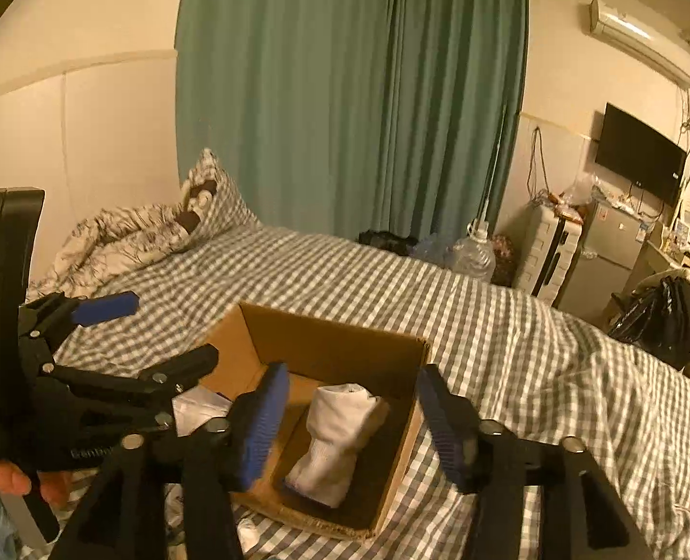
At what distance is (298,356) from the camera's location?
0.35 meters

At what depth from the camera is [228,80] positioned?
2.652 ft

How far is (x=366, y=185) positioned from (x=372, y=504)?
2034 mm

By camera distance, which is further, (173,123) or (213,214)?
(173,123)

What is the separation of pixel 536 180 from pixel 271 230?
1.77 metres

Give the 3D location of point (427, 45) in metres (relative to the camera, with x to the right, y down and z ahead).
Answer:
(0.553, -1.645, 1.545)

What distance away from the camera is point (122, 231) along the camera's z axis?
526 mm

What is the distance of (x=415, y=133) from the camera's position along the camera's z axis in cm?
190.9

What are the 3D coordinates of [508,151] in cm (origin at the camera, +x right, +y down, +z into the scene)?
(108.3, -87.3, 165.1)

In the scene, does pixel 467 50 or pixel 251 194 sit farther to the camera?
pixel 467 50

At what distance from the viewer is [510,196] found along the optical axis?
176.1 centimetres

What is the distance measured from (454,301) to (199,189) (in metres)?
0.54

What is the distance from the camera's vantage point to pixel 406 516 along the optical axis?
0.22 m

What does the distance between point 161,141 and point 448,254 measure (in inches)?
54.72

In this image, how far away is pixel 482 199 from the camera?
6.253ft

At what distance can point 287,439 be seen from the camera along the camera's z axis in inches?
11.87

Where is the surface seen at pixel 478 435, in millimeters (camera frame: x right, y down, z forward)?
(40, 47, 75)

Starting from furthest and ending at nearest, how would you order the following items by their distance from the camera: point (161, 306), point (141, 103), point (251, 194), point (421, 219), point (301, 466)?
point (421, 219) > point (251, 194) > point (141, 103) > point (161, 306) > point (301, 466)

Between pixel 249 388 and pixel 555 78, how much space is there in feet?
7.39

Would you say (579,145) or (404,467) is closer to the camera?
(404,467)

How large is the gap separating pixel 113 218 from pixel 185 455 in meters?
0.68

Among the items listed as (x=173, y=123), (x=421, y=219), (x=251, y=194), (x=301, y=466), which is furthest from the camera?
(x=421, y=219)

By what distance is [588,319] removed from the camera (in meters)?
1.38
